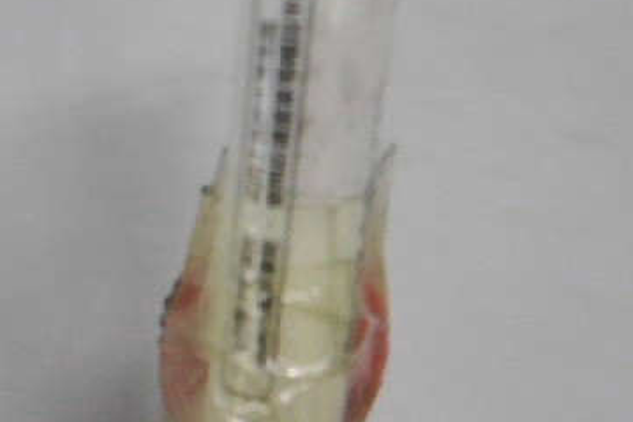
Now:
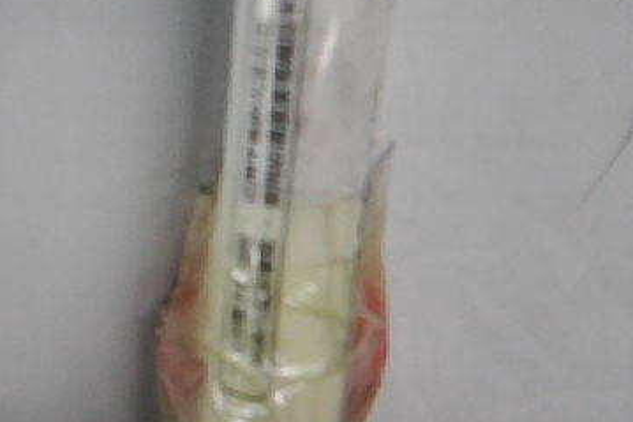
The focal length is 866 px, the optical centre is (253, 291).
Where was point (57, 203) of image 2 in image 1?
out of view
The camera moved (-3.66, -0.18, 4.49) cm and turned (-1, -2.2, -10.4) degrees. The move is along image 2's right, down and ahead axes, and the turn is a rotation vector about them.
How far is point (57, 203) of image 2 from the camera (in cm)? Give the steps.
Same point in image 1: out of view, so can't triangulate
Depth ≈ 10.6 cm
